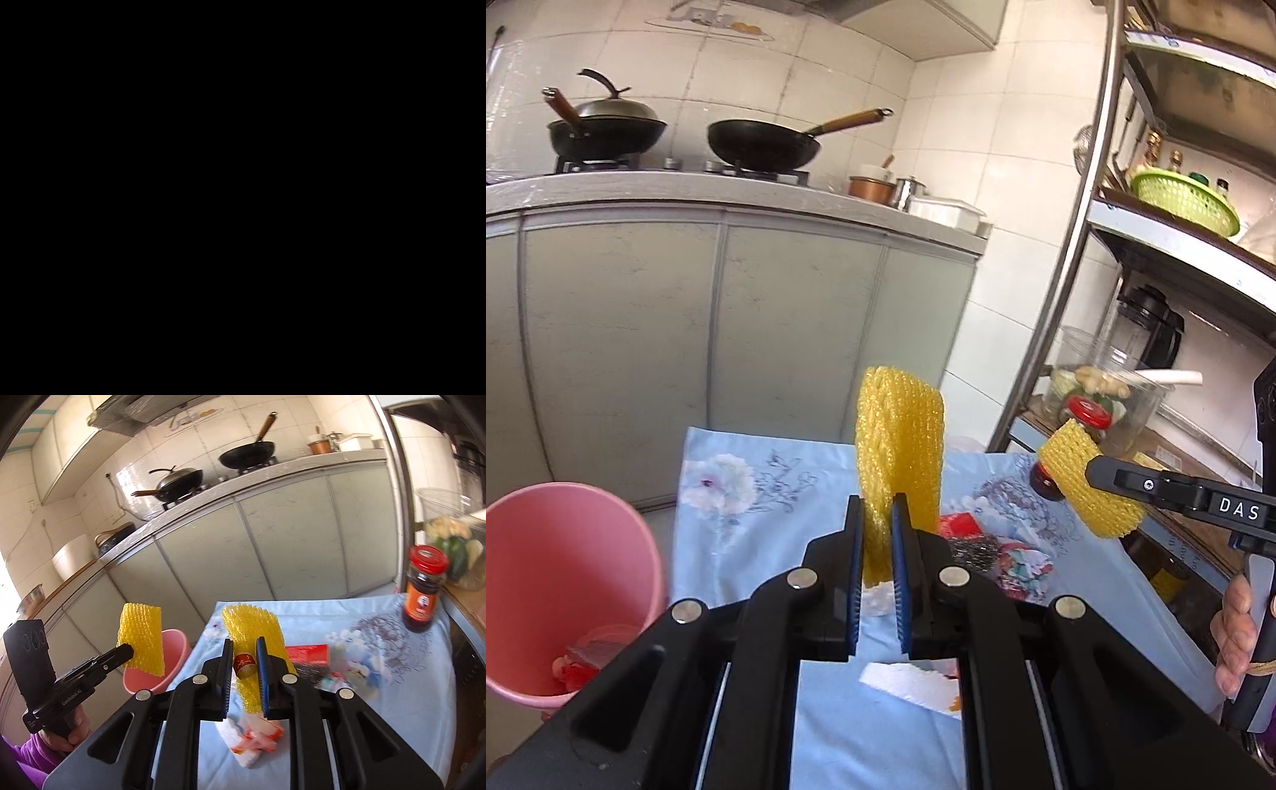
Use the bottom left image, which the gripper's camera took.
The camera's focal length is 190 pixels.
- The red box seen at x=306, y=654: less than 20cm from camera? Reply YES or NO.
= NO.
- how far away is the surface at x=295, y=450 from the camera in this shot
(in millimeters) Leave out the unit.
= 963
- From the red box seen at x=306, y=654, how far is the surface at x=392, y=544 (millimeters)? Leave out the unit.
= 918
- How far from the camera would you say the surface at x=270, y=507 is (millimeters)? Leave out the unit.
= 692
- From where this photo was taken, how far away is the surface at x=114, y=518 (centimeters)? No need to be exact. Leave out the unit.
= 118
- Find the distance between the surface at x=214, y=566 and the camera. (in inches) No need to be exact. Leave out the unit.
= 33
